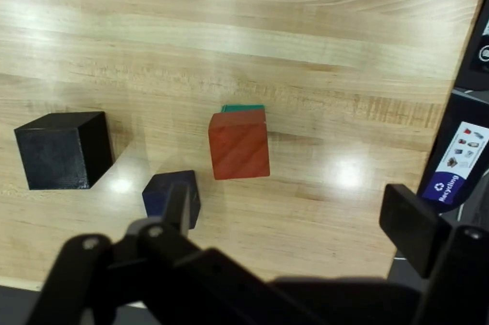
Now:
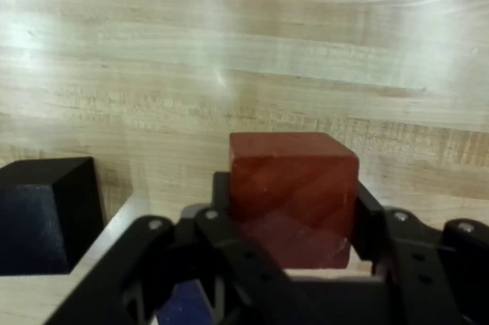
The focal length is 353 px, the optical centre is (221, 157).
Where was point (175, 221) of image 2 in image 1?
[164, 160]
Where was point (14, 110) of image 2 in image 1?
[48, 77]
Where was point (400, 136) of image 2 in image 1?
[325, 99]
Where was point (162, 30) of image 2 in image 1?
[154, 19]
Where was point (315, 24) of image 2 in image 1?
[263, 17]
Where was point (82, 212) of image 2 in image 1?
[97, 149]
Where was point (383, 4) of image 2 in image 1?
[310, 3]
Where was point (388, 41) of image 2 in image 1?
[314, 30]
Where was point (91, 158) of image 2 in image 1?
[103, 112]
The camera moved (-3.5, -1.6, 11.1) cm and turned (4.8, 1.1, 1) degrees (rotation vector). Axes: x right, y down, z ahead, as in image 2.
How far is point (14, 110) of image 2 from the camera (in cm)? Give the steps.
In image 1: (48, 77)
Lens distortion: small
Without the rotation = (48, 77) rotated by (-4.8, -1.1, -1) degrees = (41, 110)
Disparity in x = 41 - 14 = 27 px
Pixels from centre = 41 - 221 = -180 px
Depth = (focal length · move right - pixels from centre · move ahead) / disparity = (353 · (-3.5) - (-180) · 11.1) / 27 = (-1235.5 - (-1998)) / 27 = 762.5 / 27 = 28.2 cm
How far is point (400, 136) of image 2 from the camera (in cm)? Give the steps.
In image 1: (325, 99)
Lens distortion: small
Without the rotation = (325, 99) rotated by (-4.8, -1.1, -1) degrees = (316, 128)
Disparity in x = 316 - 400 = -84 px
Pixels from centre = 316 - 221 = 95 px
Depth = (focal length · move right - pixels from centre · move ahead) / disparity = (353 · (-3.5) - 95 · 11.1) / (-84) = (-1235.5 - 1054.5) / (-84) = -2290 / (-84) = 27.3 cm
